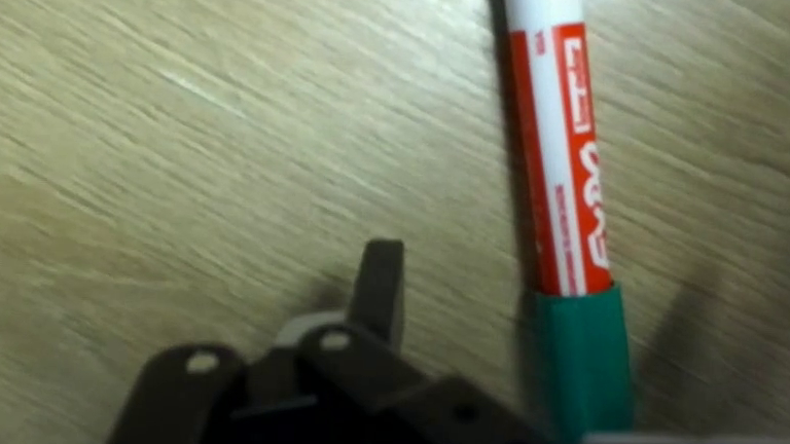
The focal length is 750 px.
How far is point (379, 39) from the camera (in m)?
0.191
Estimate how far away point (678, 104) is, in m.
0.201
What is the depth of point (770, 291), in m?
0.210
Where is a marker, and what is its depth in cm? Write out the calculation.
Position in the image: (577, 298)
Edge pixels: (531, 200), (602, 190)
Apparent size = sqrt((602 - 531)^2 + (200 - 190)^2) = 72 px
Actual size: about 1.7 cm
Distance = focal length * actual size / apparent size = 750 * 1.7 / 72 = 17.7 cm
